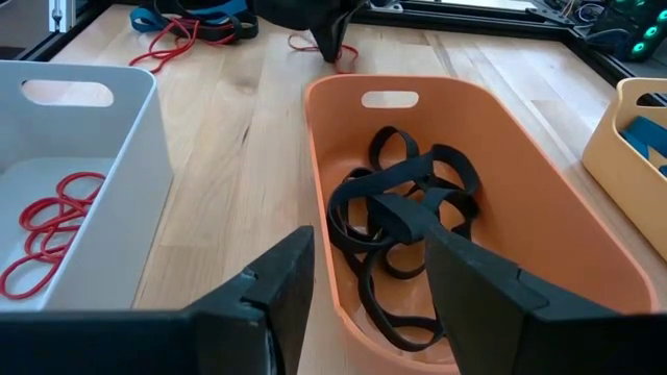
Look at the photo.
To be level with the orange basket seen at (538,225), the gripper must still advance 0.093 meters.
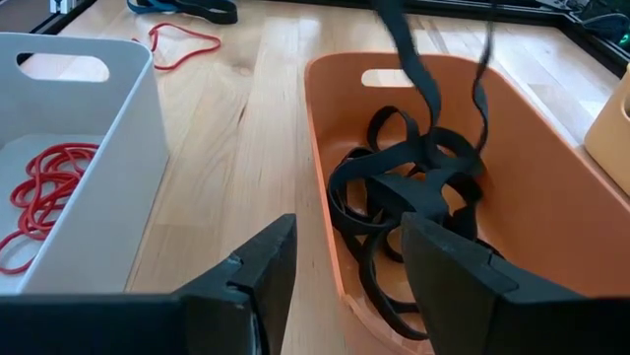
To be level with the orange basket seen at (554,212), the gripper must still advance 0.070 meters.
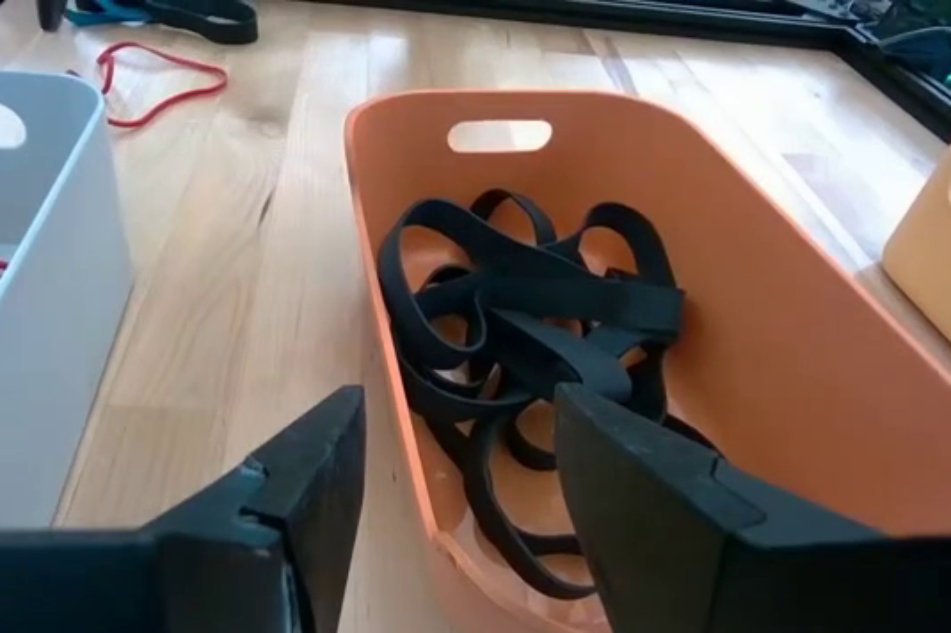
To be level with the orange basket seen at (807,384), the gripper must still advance 0.077 meters.
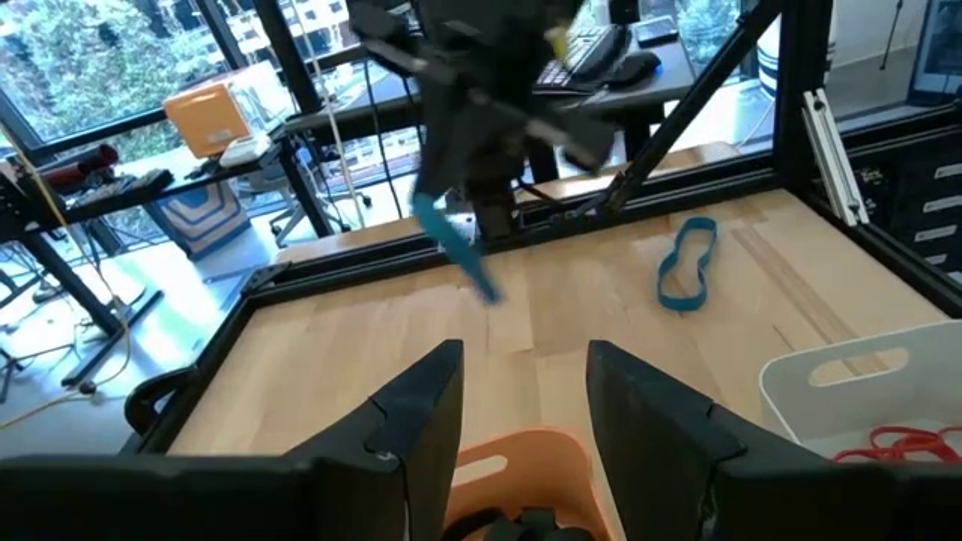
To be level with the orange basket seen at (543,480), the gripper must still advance 0.145 meters.
